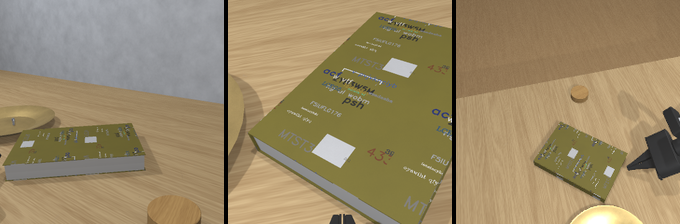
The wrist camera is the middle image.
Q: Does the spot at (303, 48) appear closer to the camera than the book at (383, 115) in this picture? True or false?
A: false
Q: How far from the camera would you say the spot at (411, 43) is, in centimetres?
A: roughly 29.0 cm
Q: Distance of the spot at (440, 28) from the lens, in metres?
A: roughly 0.302 m
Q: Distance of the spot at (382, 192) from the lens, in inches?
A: roughly 7.2 in
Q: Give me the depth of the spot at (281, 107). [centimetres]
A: roughly 24.6 cm
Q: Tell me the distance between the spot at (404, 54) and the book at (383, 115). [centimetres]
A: roughly 8.5 cm
